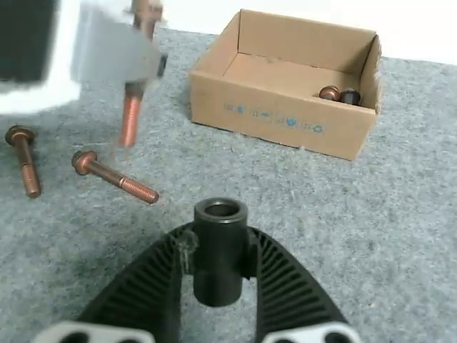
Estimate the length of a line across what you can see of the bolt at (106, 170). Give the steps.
Real span ≈ 7.1 cm
Endpoints: (72, 157), (156, 191)
Span in the image = √((156 - 72)² + (191 - 157)²) = 91 px
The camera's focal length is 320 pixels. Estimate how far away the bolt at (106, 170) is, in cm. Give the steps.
Distance from the camera = focal length · real span / span in the image = 320 · 7.1 / 91 = 25.0 cm
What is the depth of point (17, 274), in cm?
19.8
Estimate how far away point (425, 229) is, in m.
0.23
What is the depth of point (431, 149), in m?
0.29
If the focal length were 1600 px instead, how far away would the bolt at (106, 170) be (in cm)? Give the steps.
Distance from the camera = focal length · real span / span in the image = 1600 · 7.1 / 91 = 124.8 cm
